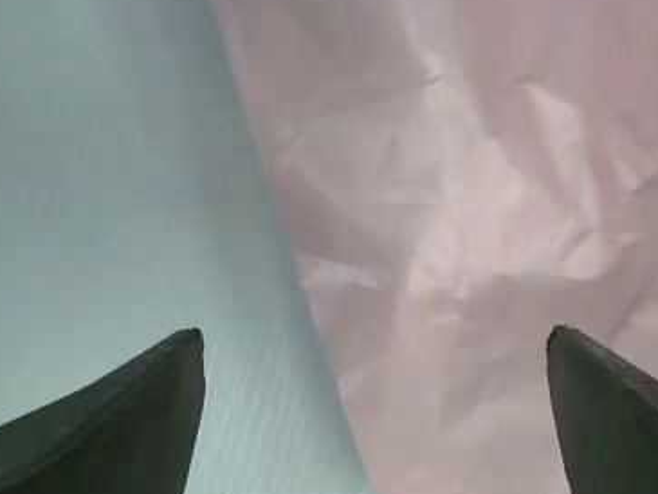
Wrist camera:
Q: In the actual world, the pink paper located at (577, 190) is how far from the spot at pixel (603, 91)? No need to be exact.
A: Roughly 3cm.
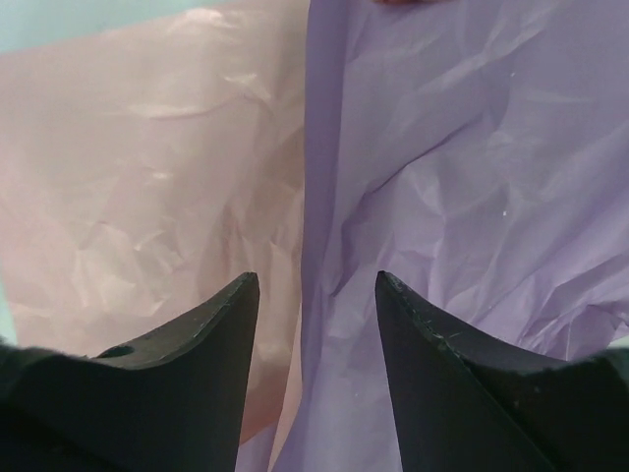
Q: In the actual world, the spot at pixel (260, 270) is how far from the lilac sheet located at (462, 197)? No need to be exact.
A: Roughly 13cm.
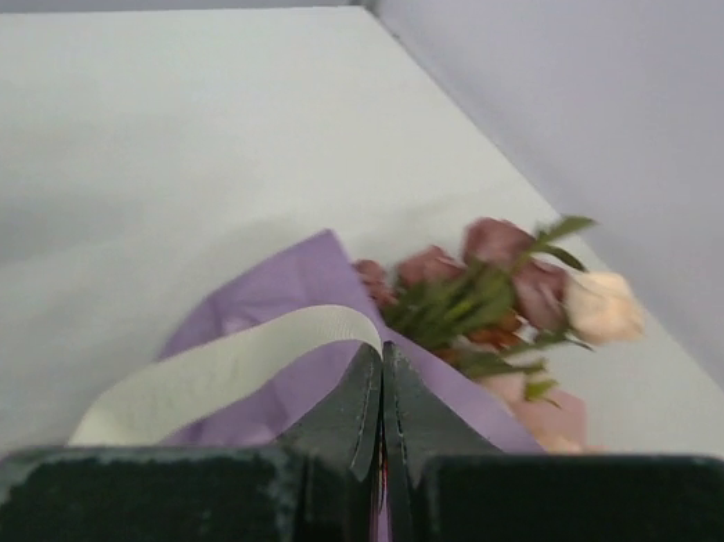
Q: In the actual world, the flowers located at (490, 284) is how far from the spot at pixel (500, 50)? No need to be exact.
A: Roughly 37cm.
